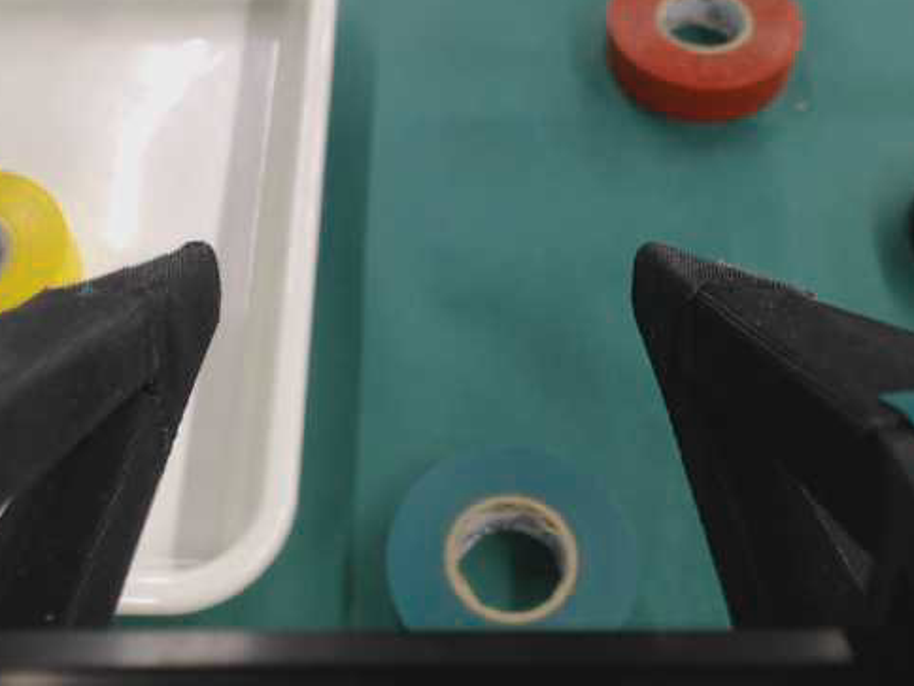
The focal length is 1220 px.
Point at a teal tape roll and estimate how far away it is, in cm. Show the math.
Position in the image: (486, 492)
Endpoints: (391, 538), (631, 538)
Size in the image = 631 - 391 = 240 px
Physical size ≈ 7.0 cm
Depth = focal length · physical size / size in the image = 1220 · 7.0 / 240 = 35.6 cm
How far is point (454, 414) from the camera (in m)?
0.395
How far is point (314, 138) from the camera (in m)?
0.414
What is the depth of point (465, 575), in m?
0.362
